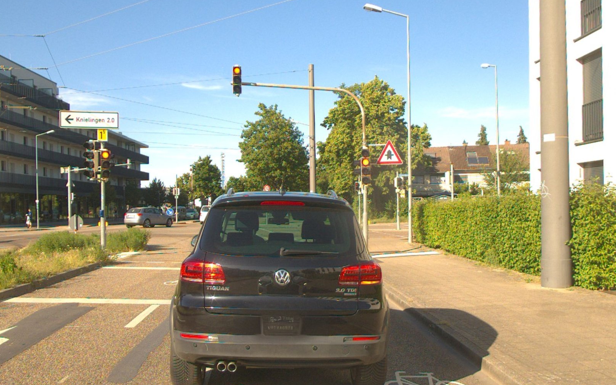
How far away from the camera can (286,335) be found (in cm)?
459

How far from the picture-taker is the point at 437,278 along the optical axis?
12.6 metres

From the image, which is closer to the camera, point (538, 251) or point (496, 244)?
point (538, 251)

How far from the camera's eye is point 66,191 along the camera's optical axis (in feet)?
240

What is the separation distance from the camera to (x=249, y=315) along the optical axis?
181 inches

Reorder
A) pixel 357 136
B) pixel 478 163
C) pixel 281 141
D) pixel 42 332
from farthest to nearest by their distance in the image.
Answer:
pixel 478 163, pixel 281 141, pixel 357 136, pixel 42 332

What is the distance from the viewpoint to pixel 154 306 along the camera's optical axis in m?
9.60

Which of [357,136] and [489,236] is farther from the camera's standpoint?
[357,136]

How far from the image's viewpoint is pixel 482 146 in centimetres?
7682

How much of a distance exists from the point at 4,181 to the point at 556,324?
63.6 meters

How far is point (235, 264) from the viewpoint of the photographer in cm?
468

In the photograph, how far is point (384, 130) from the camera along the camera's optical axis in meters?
49.7

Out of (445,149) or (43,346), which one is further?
(445,149)

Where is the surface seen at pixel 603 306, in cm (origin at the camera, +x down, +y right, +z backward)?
(151, 411, -868)

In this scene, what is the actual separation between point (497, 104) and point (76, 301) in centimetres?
2659

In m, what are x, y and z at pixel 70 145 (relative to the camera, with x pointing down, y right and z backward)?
(-5.68, -30.00, -77.50)

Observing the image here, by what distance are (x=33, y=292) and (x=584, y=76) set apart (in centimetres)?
1546

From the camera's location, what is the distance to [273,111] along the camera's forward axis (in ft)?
226

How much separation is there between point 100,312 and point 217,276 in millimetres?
4952

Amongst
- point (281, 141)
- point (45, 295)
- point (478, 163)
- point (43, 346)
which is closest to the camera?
point (43, 346)

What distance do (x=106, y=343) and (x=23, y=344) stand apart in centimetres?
89

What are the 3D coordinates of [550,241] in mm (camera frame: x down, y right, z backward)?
(819, 4242, -10904)

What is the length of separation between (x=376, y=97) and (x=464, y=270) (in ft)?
123
